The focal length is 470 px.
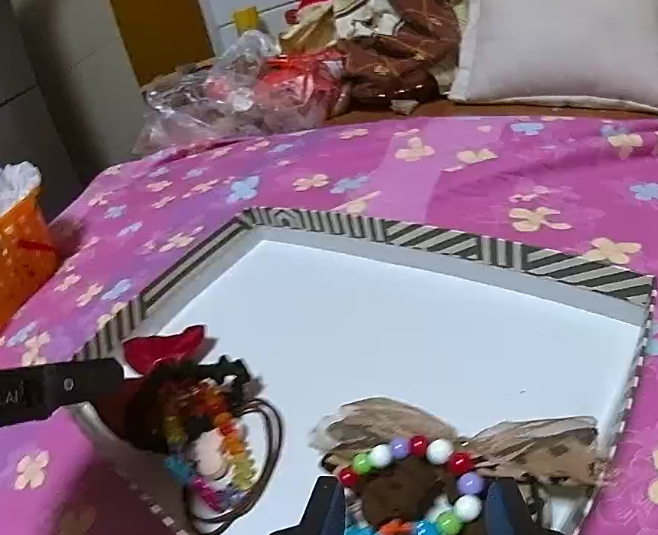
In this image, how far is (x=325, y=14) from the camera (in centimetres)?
93.3

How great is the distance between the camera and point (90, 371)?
195mm

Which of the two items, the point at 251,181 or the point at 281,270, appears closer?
the point at 281,270

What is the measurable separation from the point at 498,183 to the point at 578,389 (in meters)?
0.235

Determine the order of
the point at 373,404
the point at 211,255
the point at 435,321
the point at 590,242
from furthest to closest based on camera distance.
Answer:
the point at 211,255 → the point at 590,242 → the point at 435,321 → the point at 373,404

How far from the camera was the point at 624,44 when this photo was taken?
63.6cm

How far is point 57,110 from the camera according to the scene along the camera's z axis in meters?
1.522

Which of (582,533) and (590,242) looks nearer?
(582,533)

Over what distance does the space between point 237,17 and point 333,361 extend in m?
1.134

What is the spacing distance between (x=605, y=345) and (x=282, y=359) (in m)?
0.192

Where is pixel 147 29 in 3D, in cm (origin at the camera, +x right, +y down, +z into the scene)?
(-57.0, -74.9, 125.0)

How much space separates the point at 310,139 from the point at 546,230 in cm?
43.4

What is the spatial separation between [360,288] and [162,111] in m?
0.716

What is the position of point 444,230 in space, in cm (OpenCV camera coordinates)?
(7.2, -2.4, 29.4)

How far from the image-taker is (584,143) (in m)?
0.398

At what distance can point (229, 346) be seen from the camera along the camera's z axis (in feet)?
1.044

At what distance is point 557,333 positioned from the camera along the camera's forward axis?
0.241m

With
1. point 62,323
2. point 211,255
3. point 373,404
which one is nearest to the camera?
point 373,404

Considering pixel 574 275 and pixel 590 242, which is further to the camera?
pixel 590 242

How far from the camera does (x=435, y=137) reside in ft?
1.770

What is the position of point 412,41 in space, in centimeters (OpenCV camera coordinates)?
(13.4, -42.9, 80.4)

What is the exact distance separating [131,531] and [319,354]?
0.154 meters

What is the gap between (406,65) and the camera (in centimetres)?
79.5
